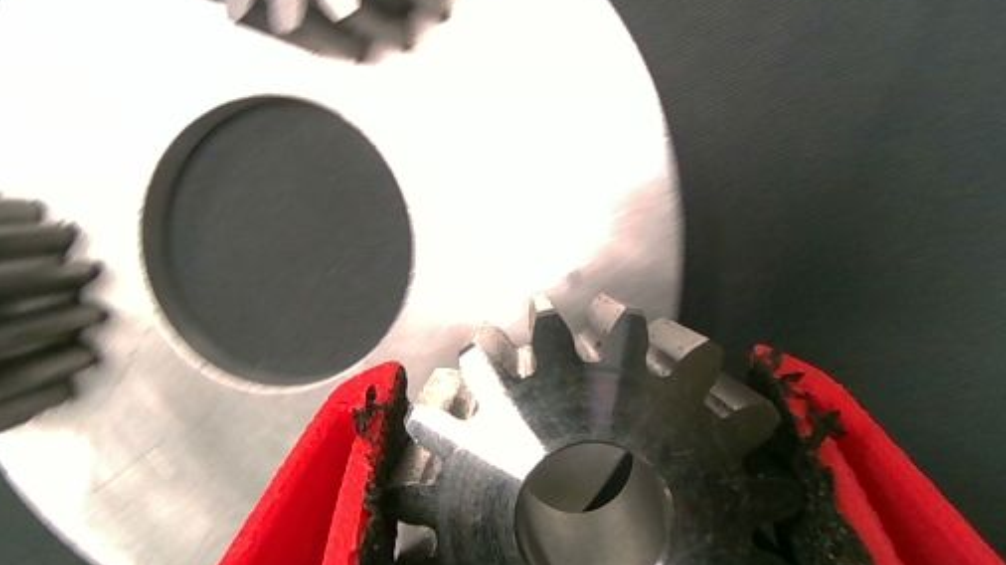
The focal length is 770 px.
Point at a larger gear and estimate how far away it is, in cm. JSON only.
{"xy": [579, 486], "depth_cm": 8.2}
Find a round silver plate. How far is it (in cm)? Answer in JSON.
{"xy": [517, 128], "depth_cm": 13.1}
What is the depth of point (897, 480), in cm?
7.1
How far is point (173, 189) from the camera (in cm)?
14.5
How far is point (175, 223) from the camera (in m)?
0.145
